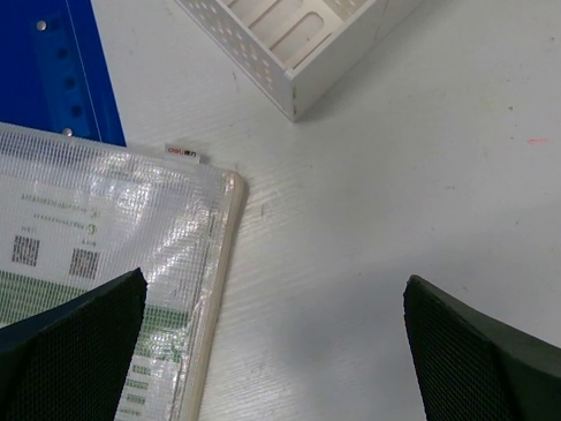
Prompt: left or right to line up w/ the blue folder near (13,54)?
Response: left

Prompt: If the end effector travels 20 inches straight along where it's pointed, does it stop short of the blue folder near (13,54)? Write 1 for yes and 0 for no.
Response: 0

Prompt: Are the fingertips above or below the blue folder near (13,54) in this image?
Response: below

